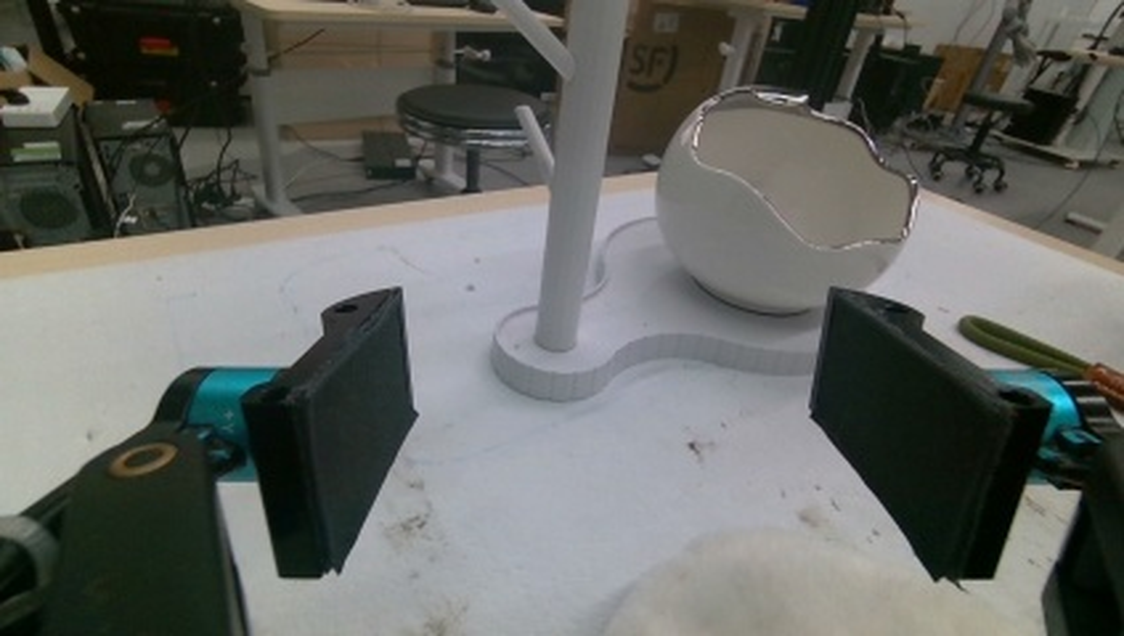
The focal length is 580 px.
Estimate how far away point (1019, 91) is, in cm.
341.3
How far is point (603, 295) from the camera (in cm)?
32.3
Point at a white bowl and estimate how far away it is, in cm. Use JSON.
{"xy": [809, 215], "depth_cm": 35.9}
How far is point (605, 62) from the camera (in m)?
0.21
